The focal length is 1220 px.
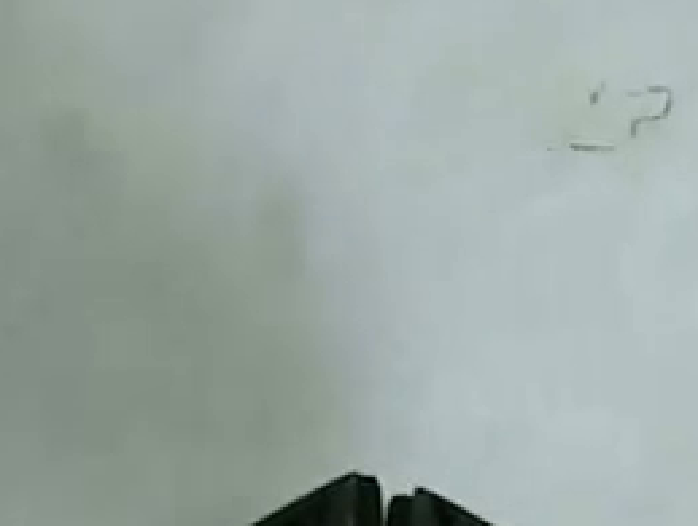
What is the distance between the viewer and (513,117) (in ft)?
0.50

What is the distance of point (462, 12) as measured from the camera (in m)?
0.15

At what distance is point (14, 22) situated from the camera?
16.1 cm

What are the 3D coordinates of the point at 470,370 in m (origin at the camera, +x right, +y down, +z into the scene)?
(0.015, 0.013, 0.151)

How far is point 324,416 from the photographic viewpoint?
0.15m

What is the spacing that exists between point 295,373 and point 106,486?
0.096 feet

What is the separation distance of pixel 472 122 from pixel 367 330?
0.095 feet

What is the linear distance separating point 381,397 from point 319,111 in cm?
3.7

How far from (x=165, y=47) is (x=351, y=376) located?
0.05 metres

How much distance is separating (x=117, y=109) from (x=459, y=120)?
0.04m

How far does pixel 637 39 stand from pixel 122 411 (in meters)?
0.08

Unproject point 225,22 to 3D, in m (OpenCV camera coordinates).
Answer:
(-0.015, -0.030, 0.157)

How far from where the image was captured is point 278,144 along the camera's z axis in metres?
0.16

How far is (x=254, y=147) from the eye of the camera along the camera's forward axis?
0.16 metres

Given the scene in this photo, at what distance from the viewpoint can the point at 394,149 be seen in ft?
0.50

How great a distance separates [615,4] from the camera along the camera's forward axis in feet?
0.49

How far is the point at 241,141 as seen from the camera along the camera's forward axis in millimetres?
157

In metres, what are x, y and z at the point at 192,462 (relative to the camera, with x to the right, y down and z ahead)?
(-0.020, 0.026, 0.157)
